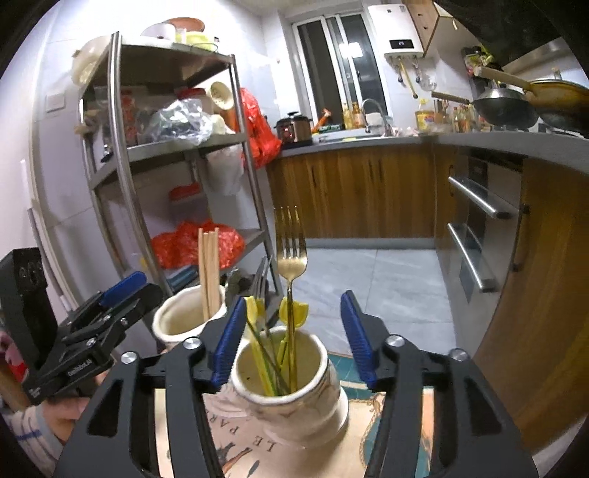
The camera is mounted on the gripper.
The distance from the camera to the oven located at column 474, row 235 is 0.596 meters.
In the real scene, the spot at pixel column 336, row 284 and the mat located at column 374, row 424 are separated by 1.146 meters, point to point.
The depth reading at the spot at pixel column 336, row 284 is 1.308 meters.
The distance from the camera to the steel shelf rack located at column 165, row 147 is 0.505 meters.
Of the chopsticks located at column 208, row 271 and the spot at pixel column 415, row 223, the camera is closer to the chopsticks located at column 208, row 271.
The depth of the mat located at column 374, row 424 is 0.174 meters.
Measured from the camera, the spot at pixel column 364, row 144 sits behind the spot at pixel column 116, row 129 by 0.928 meters.
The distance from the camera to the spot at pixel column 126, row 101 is 0.465 meters.
